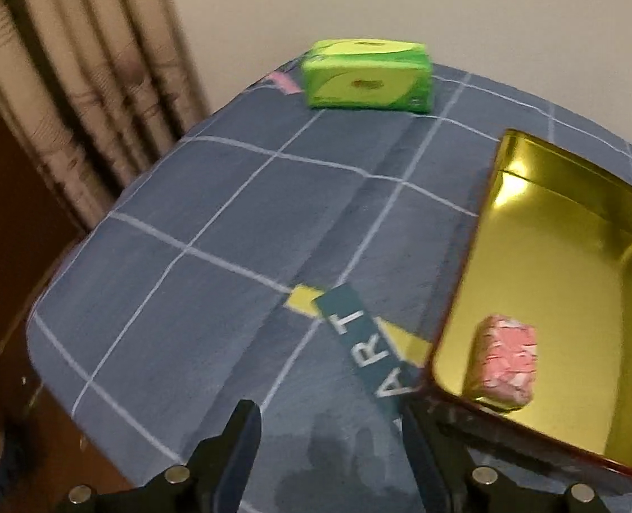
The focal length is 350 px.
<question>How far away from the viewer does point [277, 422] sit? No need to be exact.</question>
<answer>169 millimetres</answer>
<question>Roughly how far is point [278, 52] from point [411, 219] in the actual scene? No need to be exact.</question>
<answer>513 millimetres</answer>
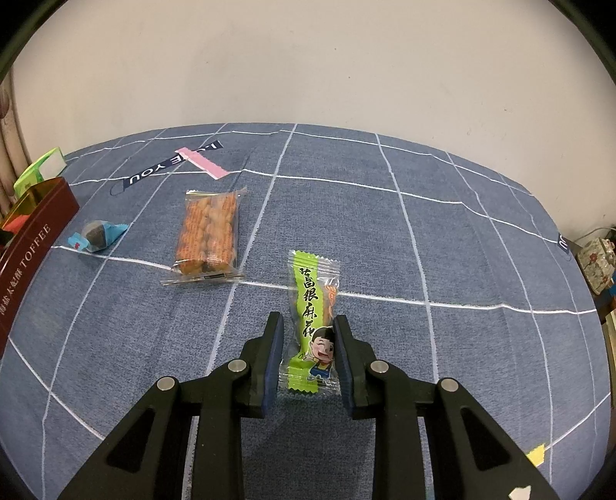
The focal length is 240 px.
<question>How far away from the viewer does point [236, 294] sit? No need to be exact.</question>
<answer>138 millimetres</answer>
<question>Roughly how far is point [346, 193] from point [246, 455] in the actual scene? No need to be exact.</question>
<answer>211 millimetres</answer>
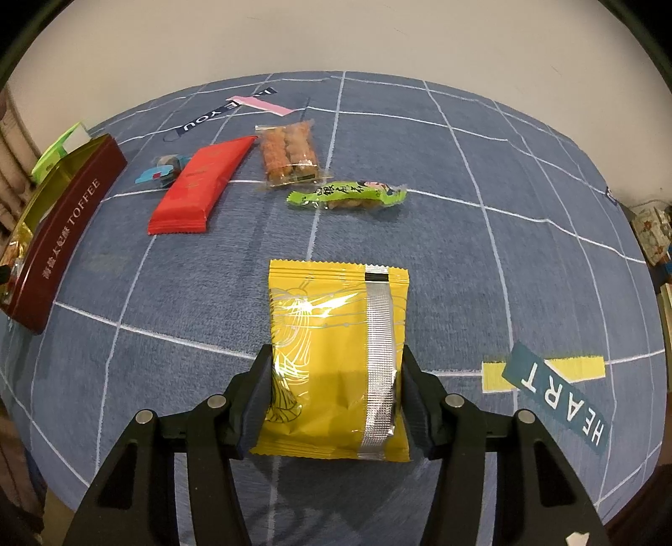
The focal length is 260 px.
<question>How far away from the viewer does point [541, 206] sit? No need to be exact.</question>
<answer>179 millimetres</answer>
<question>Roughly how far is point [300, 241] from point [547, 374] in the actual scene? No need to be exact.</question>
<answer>179 millimetres</answer>
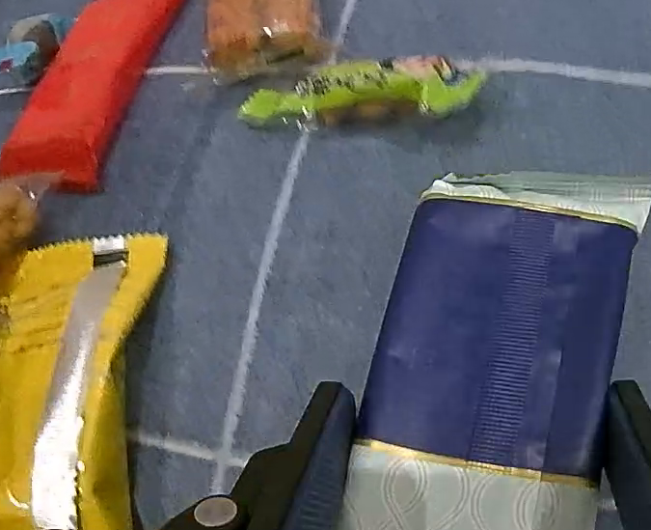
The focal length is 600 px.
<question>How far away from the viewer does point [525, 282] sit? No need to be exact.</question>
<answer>116 millimetres</answer>
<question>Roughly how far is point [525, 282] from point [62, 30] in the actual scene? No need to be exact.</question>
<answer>228 millimetres</answer>
